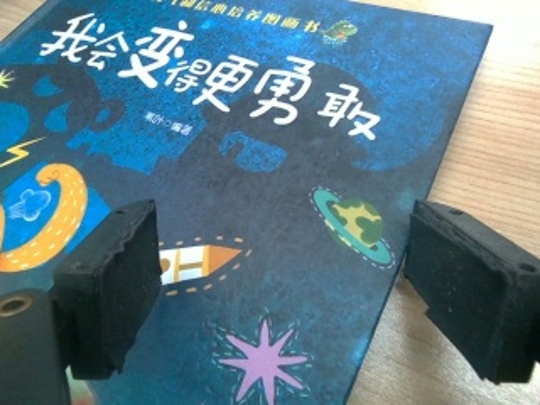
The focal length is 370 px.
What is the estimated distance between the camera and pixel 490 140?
0.431ft

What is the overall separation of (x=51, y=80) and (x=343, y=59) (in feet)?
0.372

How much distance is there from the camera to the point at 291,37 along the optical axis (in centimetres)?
14.7

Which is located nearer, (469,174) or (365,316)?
(365,316)

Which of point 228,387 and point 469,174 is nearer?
point 228,387

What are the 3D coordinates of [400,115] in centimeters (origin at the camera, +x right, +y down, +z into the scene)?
(4.0, -2.7, 11.5)

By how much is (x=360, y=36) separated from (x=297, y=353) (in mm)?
124

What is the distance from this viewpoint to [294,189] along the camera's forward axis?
102mm

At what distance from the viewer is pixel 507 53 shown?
151 mm

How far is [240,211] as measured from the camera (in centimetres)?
10.0

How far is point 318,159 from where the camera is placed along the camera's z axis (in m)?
0.107

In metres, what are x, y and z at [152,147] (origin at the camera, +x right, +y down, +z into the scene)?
(-0.036, -0.017, 0.111)

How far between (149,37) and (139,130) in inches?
2.26

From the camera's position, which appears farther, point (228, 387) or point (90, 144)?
point (90, 144)

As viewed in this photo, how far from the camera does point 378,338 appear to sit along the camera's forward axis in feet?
0.339

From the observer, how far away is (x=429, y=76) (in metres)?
0.138

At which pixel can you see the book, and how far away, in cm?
[248, 127], 11.5 cm

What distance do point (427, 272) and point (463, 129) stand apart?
7.5 centimetres
